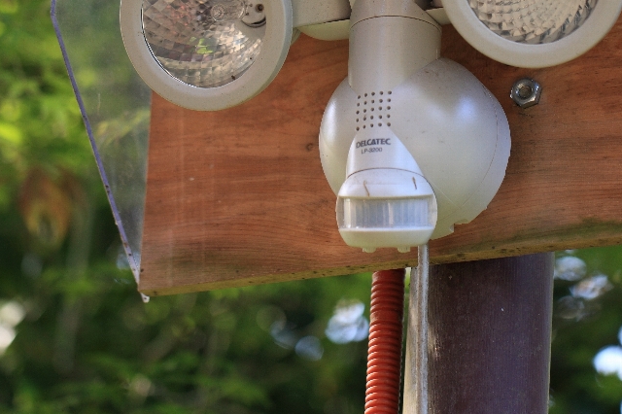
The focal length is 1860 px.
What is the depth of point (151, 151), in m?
1.374
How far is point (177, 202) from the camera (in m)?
1.357
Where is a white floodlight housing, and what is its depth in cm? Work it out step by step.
Pixel: (393, 31)
Endpoints: (136, 66), (614, 19)
Size in pixels = √((614 − 136)² + (66 − 19)²) = 480 px
True size ≈ 30.9 cm
Distance from the camera = focal length × true size ÷ size in pixels = 1860 × 30.9 ÷ 480 = 119.7 cm
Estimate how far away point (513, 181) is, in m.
1.239
